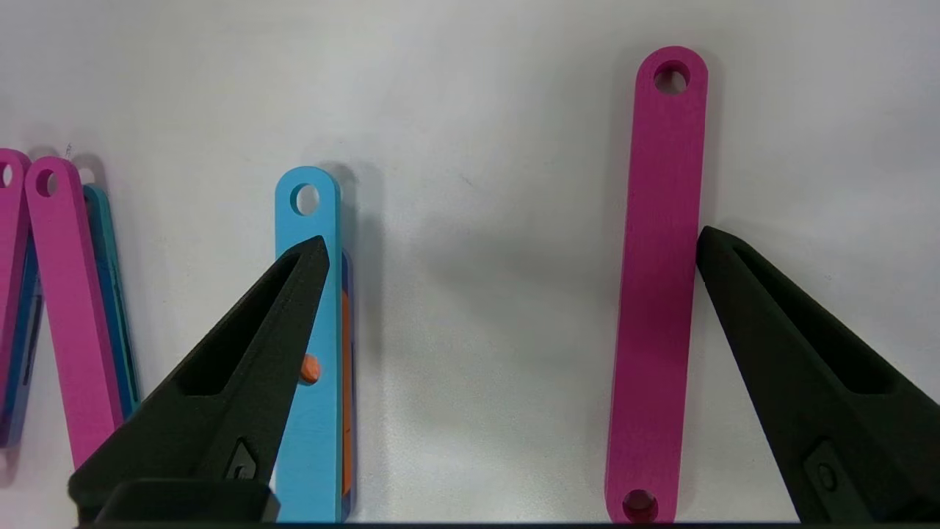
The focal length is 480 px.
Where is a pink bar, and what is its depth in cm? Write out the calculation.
Position in the image: (657, 276)
Opposite edges: (621, 282), (693, 287)
Apparent span = sqrt((693 - 621)^2 + (287 - 282)^2) = 72 px
Actual span ≈ 1.8 cm
Depth = focal length * actual span / apparent span = 480 * 1.8 / 72 = 12.0 cm
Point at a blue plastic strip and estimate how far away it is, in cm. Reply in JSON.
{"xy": [308, 483], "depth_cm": 13.8}
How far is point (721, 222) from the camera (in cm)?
12.7
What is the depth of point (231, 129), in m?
0.160
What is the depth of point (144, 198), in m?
0.167
